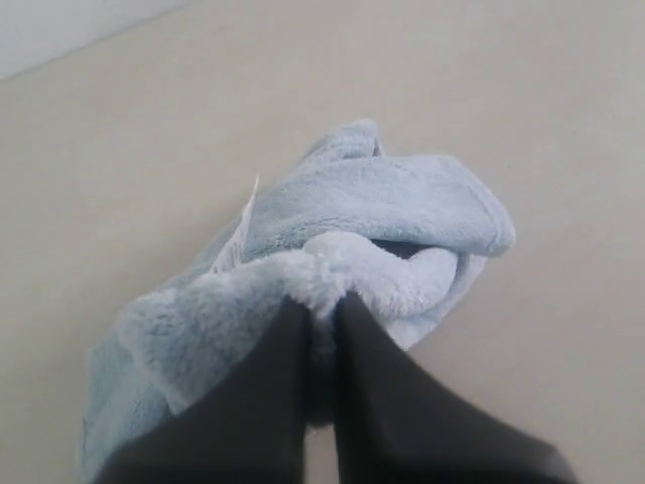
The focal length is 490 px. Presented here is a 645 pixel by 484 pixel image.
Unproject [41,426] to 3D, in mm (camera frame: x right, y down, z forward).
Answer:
(-200, 148, 359)

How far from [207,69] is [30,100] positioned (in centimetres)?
17.8

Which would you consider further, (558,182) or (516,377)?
(558,182)

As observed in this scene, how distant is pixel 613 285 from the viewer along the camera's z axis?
401 millimetres

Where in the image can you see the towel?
(403, 202)

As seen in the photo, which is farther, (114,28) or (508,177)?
(114,28)

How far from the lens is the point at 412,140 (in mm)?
468

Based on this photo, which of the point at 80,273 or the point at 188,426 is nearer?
the point at 188,426

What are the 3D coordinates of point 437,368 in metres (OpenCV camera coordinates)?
(0.087, 0.111, 0.372)

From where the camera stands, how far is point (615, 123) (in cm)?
47.3

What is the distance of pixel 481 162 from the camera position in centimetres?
45.6

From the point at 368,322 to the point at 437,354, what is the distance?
300 millimetres

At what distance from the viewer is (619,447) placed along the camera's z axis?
0.345 m

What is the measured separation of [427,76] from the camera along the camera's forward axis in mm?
504

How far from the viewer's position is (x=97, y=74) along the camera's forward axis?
1.699 ft

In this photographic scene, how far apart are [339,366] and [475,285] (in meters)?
0.329

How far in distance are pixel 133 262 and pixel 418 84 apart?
318 mm

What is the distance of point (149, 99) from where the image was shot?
49.9 cm
